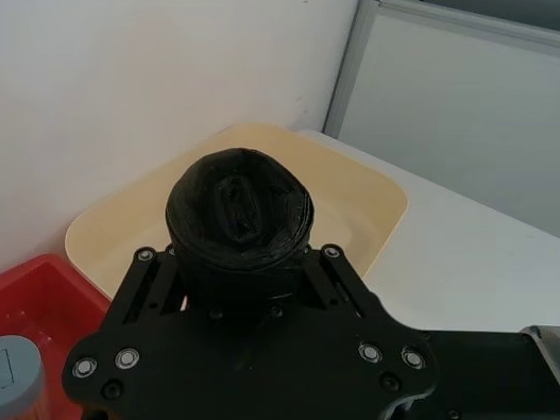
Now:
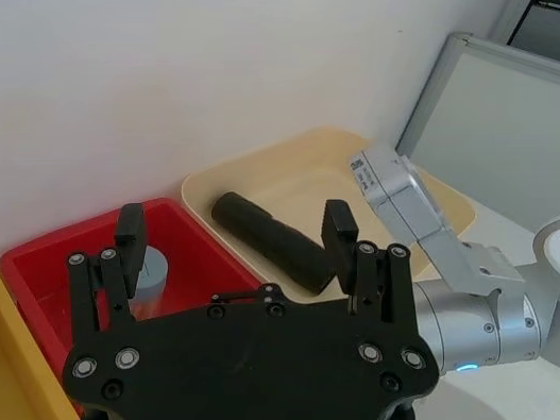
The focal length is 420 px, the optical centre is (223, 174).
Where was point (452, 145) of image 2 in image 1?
[380, 112]
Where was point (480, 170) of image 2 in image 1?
[412, 135]
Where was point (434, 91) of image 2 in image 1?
[354, 59]
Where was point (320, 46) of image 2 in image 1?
[212, 35]
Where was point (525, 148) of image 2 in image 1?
[452, 107]
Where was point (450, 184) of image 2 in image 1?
[384, 153]
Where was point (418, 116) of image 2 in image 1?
[342, 86]
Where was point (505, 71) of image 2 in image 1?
[422, 29]
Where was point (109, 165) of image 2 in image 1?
out of view
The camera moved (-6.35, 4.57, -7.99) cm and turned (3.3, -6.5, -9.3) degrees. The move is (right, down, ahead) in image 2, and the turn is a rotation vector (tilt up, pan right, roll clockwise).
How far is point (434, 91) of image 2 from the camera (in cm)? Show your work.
Same point in image 1: (354, 59)
Lens distortion: small
Without the rotation = (354, 59) rotated by (-3.3, 6.5, 9.3) degrees = (422, 107)
Parallax in y = 107 - 91 = 16 px
Pixels from centre = 107 - 174 = -67 px
Depth = (focal length * move down - pixels from centre * move ahead) / parallax = (420 * 4.57 - (-67) * (-7.99)) / 16 = (1919.4 - 535.33) / 16 = 1384.07 / 16 = 86.5 cm
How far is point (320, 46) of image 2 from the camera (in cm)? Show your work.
Same point in image 1: (212, 35)
Lens distortion: small
Without the rotation = (212, 35) rotated by (-3.3, 6.5, 9.3) degrees = (280, 64)
Parallax in x = 280 - 320 = -40 px
Pixels from centre = 280 - 223 = 57 px
Depth = (focal length * move right - pixels from centre * move ahead) / parallax = (420 * (-6.35) - 57 * (-7.99)) / (-40) = (-2667 - (-455.43)) / (-40) = -2211.57 / (-40) = 55.3 cm
